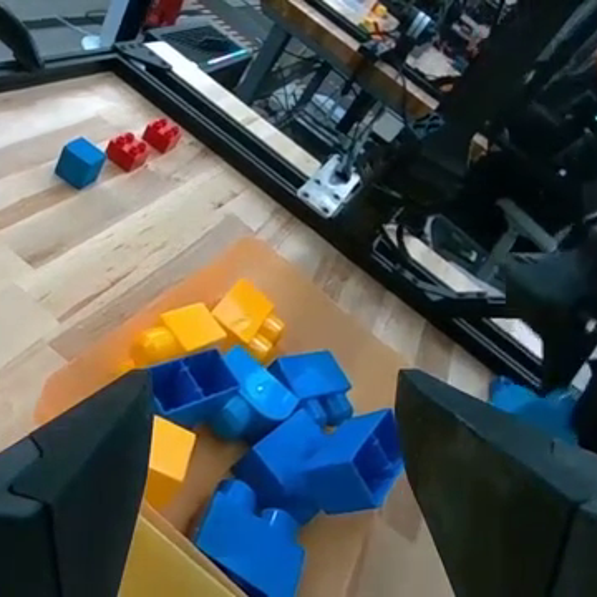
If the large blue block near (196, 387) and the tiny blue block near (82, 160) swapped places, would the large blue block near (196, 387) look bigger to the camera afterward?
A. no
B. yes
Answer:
A
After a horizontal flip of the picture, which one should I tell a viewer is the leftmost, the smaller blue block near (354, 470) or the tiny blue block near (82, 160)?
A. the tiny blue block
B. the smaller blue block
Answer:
B
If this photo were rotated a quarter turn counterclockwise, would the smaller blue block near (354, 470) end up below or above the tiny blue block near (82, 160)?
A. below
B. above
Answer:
B
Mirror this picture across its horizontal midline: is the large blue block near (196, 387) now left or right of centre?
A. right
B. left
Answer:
B
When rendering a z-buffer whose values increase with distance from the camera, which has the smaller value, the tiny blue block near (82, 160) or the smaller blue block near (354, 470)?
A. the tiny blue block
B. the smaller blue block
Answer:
B
